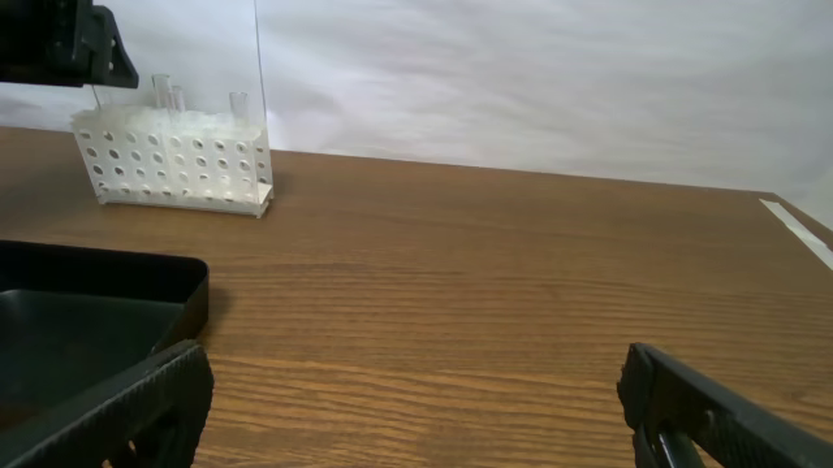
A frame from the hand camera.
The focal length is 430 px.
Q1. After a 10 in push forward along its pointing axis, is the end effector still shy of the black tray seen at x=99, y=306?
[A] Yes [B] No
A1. B

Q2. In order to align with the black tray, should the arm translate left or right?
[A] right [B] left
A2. B

